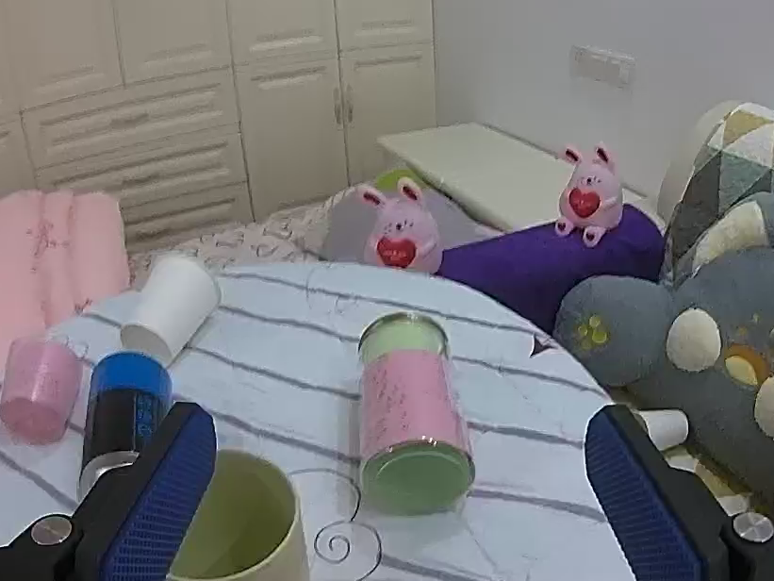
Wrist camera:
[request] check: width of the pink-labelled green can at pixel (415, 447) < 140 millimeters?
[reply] yes
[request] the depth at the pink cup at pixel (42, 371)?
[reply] around 15.2 inches
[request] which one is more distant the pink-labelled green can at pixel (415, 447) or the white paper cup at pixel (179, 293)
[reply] the white paper cup
